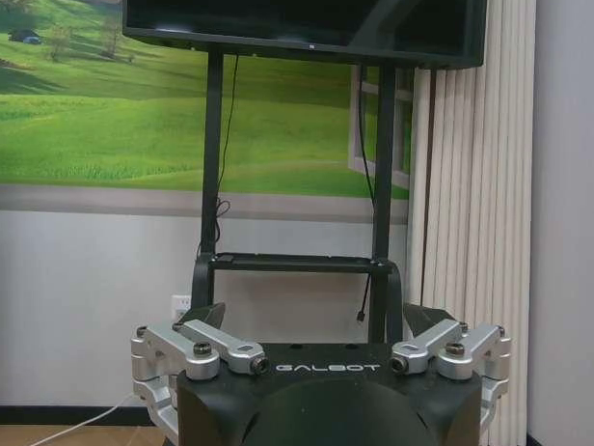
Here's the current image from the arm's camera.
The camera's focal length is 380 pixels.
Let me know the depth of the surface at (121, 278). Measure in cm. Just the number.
121.2
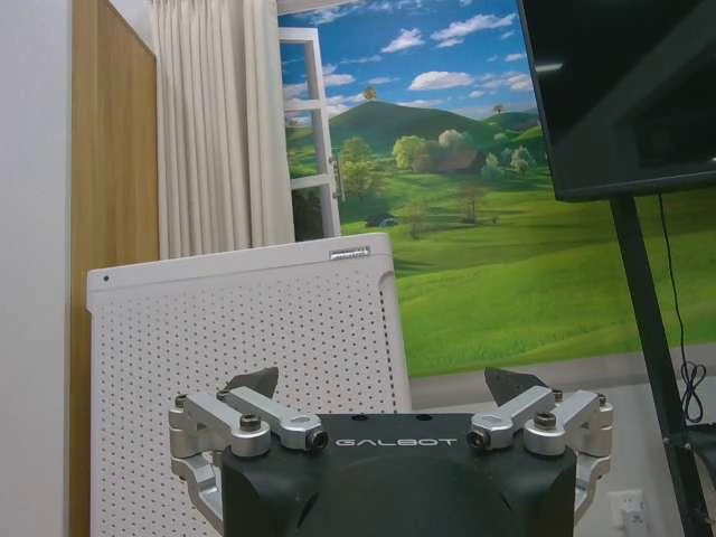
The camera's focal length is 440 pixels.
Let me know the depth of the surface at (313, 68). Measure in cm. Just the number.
141.0
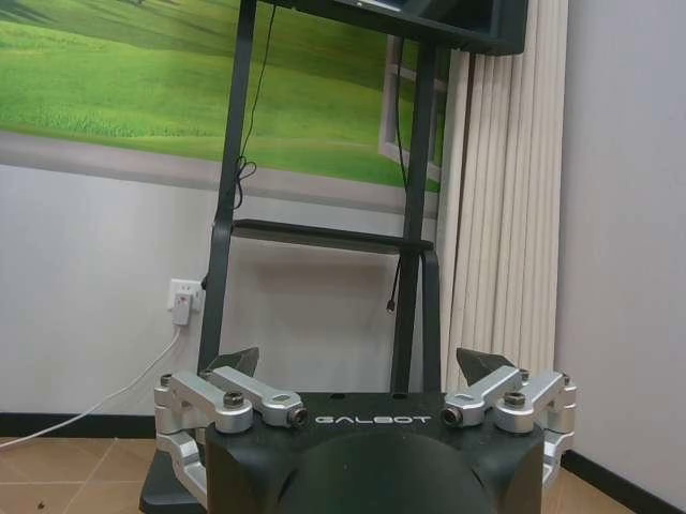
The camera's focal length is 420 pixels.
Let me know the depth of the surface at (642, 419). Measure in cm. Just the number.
98.8
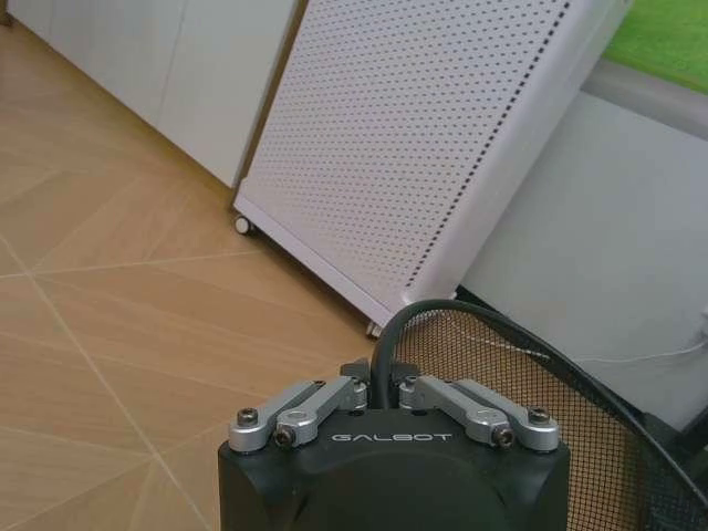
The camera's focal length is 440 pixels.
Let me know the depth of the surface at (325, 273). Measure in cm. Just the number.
99.7
